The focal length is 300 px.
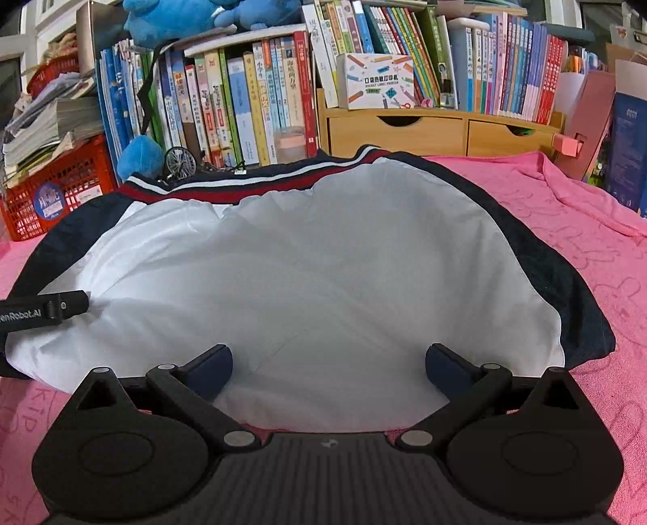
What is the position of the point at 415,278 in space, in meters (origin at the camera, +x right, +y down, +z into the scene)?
(0.048, -0.001, 0.167)

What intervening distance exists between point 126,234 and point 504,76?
24.84 inches

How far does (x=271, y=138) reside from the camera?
462 millimetres

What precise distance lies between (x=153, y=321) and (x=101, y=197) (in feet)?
0.70

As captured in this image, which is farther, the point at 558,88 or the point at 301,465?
the point at 558,88

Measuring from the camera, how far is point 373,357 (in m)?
0.14

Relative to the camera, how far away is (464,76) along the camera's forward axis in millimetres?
406

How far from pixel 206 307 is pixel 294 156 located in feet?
1.13

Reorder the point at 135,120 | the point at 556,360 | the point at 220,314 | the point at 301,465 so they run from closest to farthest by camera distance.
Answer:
the point at 301,465 → the point at 556,360 → the point at 220,314 → the point at 135,120

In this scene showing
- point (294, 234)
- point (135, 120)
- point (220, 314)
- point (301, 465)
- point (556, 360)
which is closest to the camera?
point (301, 465)

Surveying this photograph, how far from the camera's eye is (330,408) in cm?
12.0

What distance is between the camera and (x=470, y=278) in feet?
0.52

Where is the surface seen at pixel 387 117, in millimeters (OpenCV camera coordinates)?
(89, -252, 420)

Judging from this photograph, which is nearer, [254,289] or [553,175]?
[254,289]

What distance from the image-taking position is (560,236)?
25.1 cm

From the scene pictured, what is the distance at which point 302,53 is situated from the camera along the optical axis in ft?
1.16

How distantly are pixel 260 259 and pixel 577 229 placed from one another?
1.107 feet

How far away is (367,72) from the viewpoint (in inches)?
14.84

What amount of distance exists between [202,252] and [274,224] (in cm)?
5.8

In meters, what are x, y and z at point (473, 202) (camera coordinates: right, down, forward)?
(0.098, -0.053, 0.189)

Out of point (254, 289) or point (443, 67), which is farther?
point (443, 67)

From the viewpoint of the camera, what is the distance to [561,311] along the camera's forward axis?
13.5cm

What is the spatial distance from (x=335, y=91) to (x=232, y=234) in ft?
1.14
